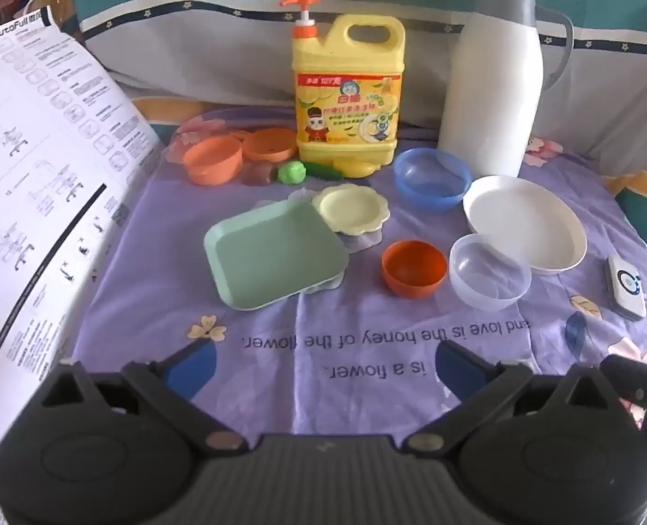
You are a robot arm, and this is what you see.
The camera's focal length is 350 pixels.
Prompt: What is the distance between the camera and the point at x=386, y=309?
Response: Depth: 33.4 cm.

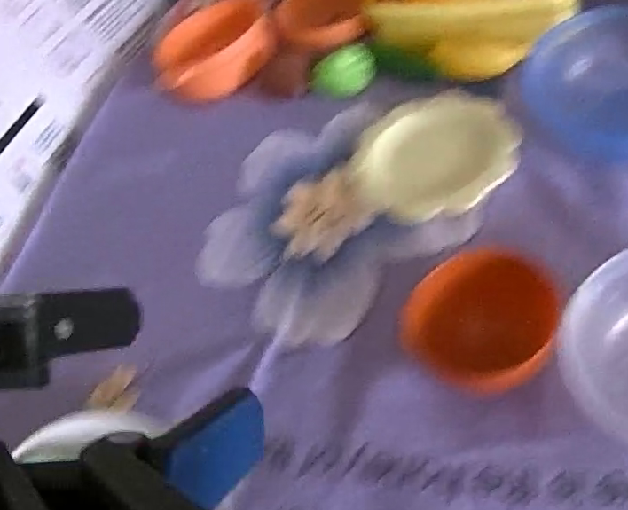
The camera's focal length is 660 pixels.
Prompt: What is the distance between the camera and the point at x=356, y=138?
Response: Depth: 41.5 cm.

